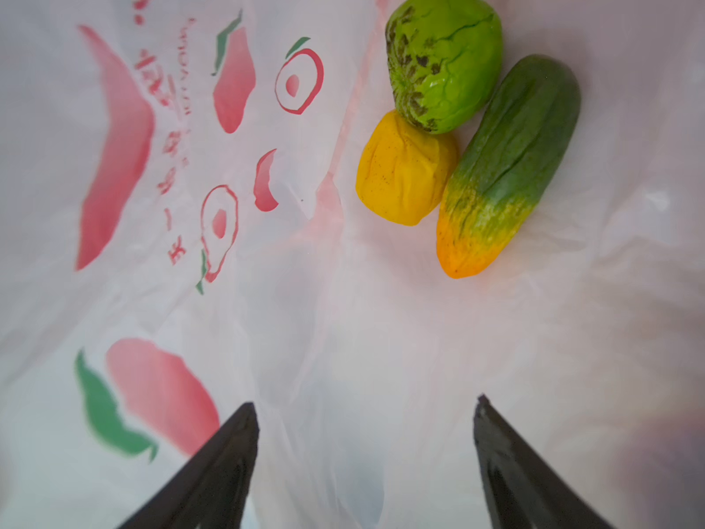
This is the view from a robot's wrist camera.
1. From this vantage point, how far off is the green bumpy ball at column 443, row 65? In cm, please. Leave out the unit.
14.8
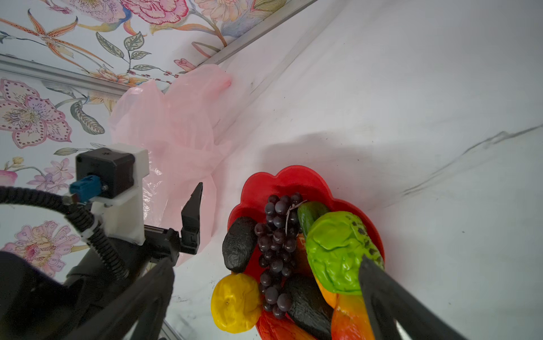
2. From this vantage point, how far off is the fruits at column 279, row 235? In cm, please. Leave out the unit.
25.9
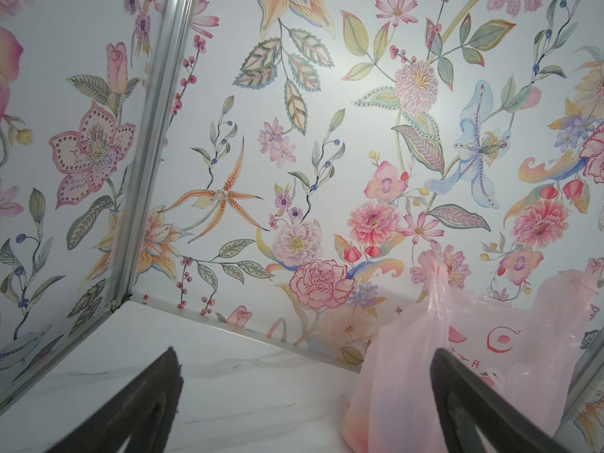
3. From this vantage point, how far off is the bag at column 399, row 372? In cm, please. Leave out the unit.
32.3
